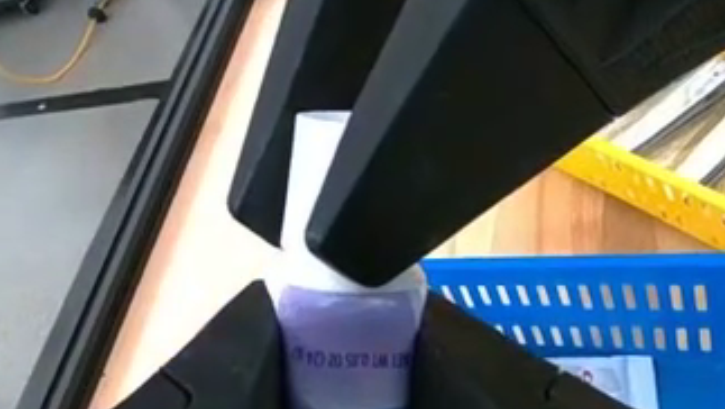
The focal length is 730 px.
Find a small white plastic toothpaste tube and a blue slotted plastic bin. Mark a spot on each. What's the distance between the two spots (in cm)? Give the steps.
Small white plastic toothpaste tube: at (349, 401), depth: about 8.7 cm
Blue slotted plastic bin: at (622, 333), depth: about 25.8 cm
Difference in the image plane: about 11.8 cm
Depth difference = 25.8 - 8.7 = 17.1 cm
Straight-line distance = sqrt(difference in the image plane^2 + depth difference^2) = sqrt(11.8^2 + 17.1^2) = 20.8 cm
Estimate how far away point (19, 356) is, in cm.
173.7
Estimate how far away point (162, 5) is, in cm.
240.9
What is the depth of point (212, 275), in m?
0.399
